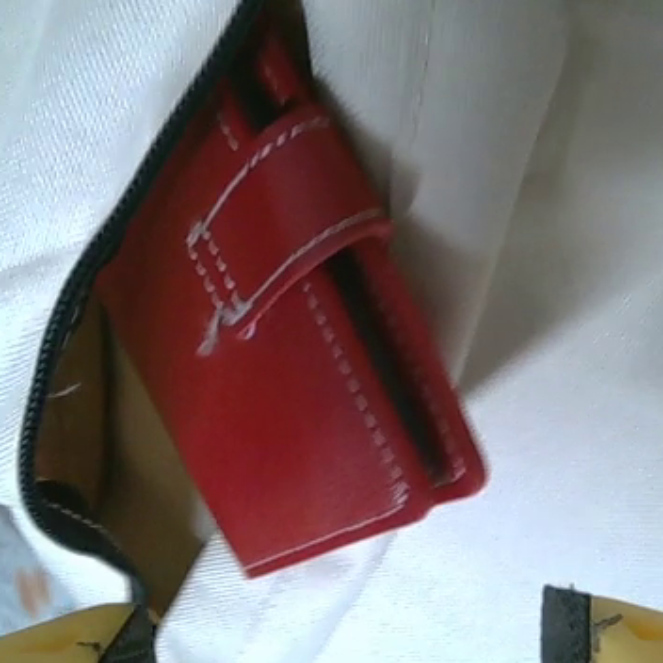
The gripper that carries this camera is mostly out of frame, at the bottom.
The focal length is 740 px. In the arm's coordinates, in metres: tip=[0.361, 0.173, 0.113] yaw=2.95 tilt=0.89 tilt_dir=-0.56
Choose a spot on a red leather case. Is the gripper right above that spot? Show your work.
Red leather case: at (291, 355)
Where the gripper would land: (621, 503)
Offset right in the image ≈ -0.034 m
Offset up in the image ≈ 0.031 m
Image right, in the arm's axes = (cos(yaw), sin(yaw)) = (cos(2.95), sin(2.95)) = (-0.982, 0.190)
Image up, in the arm's axes = (-sin(yaw), cos(yaw)) = (-0.190, -0.982)
Move = offset right × image right + offset up × image up = -0.034 × (-0.982, 0.190) + 0.031 × (-0.190, -0.982) = (0.027, -0.037) m
New position = tip + move = (0.361, 0.173) + (0.027, -0.037) = (0.388, 0.136) m
Length of the move = √(0.027² + (-0.037)²) = 0.046 m
Lined up (within 0.02 m)? 0.046 ≥ 0.02, so no
